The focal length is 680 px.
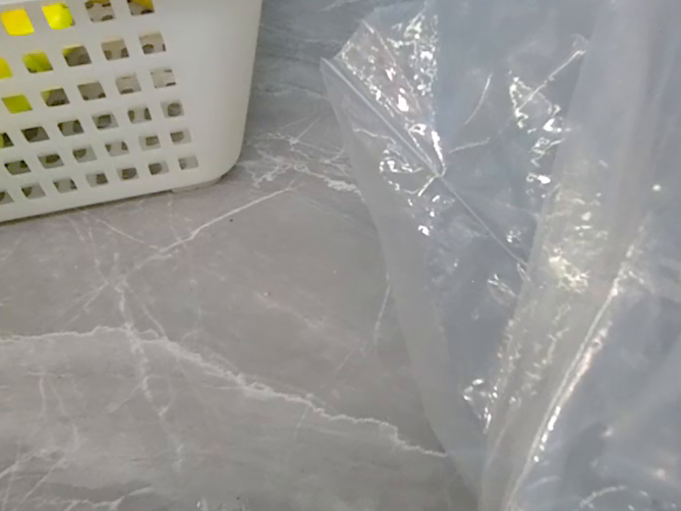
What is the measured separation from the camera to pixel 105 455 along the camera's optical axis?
0.206 meters

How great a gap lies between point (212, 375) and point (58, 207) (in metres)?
0.089

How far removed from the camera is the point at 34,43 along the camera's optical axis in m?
0.196

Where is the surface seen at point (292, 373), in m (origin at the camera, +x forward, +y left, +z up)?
(0.219, 0.014, -0.034)

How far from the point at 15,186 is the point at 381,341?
0.438ft

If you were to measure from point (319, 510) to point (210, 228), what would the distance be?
0.110 metres

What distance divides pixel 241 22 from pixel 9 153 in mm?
86

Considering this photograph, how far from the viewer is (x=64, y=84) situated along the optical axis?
0.210 meters

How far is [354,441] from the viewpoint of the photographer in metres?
0.203

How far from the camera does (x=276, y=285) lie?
0.791ft

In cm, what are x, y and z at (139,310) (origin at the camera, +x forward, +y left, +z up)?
(23.8, 6.6, -1.7)

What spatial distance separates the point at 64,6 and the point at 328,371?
0.404 ft

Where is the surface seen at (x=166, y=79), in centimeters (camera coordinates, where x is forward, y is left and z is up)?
(22.2, 5.4, 5.3)

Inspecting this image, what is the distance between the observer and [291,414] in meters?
0.209

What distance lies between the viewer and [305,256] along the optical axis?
9.77 inches

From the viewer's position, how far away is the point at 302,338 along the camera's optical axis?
22.7 centimetres

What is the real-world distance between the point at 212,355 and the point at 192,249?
45mm

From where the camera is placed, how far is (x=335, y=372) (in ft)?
0.714
